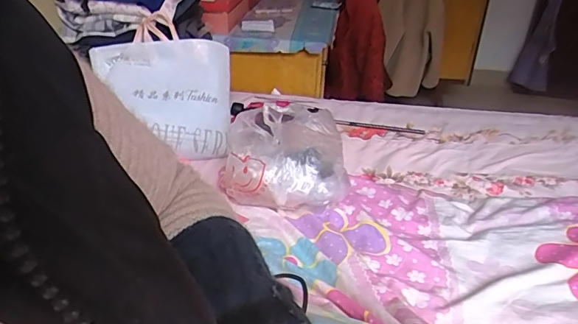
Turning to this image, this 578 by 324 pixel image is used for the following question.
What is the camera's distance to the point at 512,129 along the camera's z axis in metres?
1.23

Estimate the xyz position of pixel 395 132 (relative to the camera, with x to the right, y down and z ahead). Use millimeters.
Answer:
(285, -78, 1218)

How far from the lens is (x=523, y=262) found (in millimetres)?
746

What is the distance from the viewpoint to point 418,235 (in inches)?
32.01

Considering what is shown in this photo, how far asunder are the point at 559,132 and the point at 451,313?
2.657 feet

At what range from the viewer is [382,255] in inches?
30.12

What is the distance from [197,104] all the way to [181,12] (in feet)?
1.05

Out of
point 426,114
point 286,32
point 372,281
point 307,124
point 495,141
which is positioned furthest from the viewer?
point 286,32

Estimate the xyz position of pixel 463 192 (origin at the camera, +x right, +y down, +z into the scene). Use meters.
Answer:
(0.386, 0.068, 1.009)

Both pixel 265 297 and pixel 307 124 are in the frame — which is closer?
pixel 265 297

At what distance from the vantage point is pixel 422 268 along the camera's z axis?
726 millimetres

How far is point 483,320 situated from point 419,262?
126 millimetres

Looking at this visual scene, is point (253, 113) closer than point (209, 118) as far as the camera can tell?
Yes

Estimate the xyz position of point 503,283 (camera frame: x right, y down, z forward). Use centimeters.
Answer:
(32.7, 18.6, 69.6)

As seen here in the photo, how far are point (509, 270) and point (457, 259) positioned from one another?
0.08 meters

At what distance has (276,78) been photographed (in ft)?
4.99

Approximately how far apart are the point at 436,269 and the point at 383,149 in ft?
1.56

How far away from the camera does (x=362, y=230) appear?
0.82 metres

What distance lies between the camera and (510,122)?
127.8 centimetres

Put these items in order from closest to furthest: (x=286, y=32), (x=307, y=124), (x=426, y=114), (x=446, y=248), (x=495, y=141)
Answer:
(x=446, y=248), (x=307, y=124), (x=495, y=141), (x=426, y=114), (x=286, y=32)

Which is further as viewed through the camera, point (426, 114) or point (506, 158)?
point (426, 114)

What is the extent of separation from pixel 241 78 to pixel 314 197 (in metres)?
0.85

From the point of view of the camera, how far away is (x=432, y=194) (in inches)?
36.26
